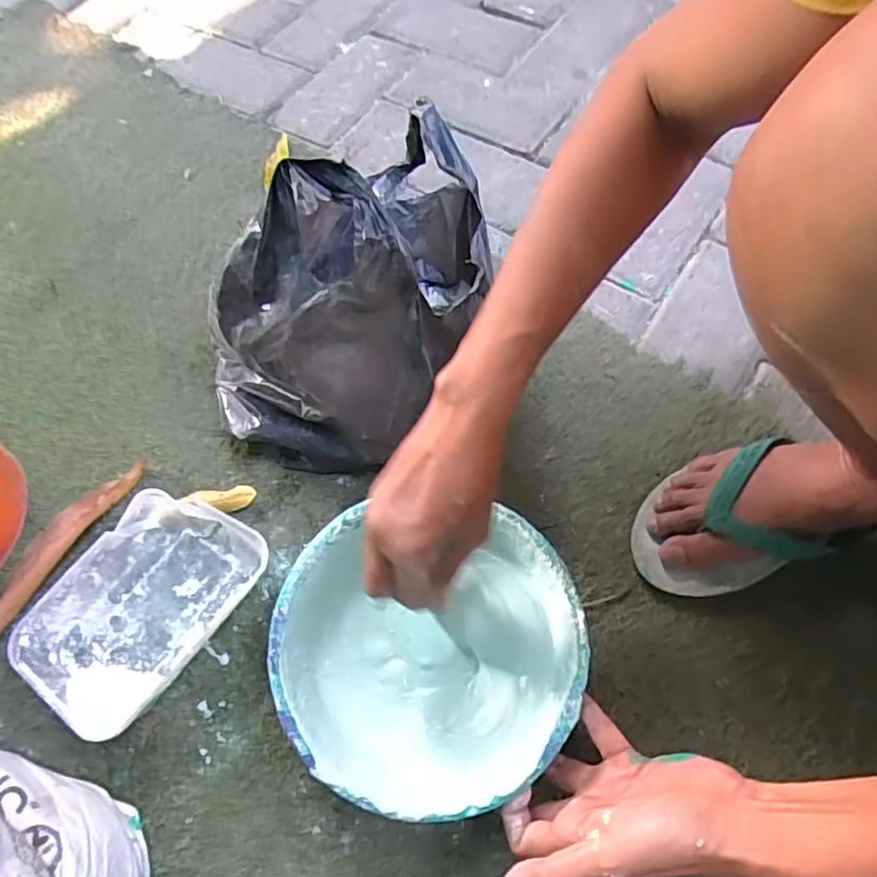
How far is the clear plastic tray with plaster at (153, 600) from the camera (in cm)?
48.0
